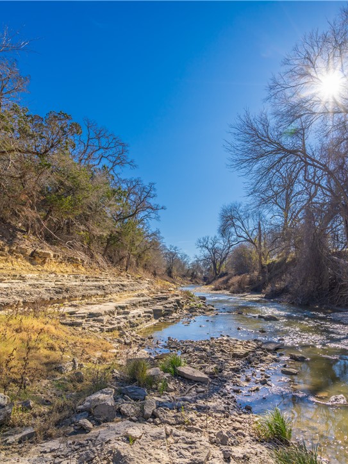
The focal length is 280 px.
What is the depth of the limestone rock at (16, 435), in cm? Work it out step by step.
Edge pixels: (0, 438), (35, 432)
Physical size ~ 34.3 cm
Apparent size = sqrt((35 - 0)**2 + (438 - 432)**2) = 36 px
Distance from the camera = focal length * physical size / apparent size = 280 * 34.3 / 36 = 266.8 cm
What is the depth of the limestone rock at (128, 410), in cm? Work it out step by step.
Edge pixels: (117, 408), (139, 411)
Physical size ~ 26.5 cm
Apparent size = sqrt((139 - 117)**2 + (411 - 408)**2) = 22 px
Distance from the camera = focal length * physical size / apparent size = 280 * 26.5 / 22 = 337.3 cm
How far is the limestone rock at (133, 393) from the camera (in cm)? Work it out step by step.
Edge pixels: (119, 388), (146, 396)
Physical size ~ 38.4 cm
Apparent size = sqrt((146 - 119)**2 + (396 - 388)**2) = 28 px
Distance from the camera = focal length * physical size / apparent size = 280 * 38.4 / 28 = 384.0 cm
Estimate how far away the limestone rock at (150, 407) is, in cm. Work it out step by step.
Edge pixels: (148, 397), (146, 419)
Physical size ~ 27.5 cm
Apparent size = sqrt((148 - 146)**2 + (419 - 397)**2) = 22 px
Distance from the camera = focal length * physical size / apparent size = 280 * 27.5 / 22 = 350.0 cm
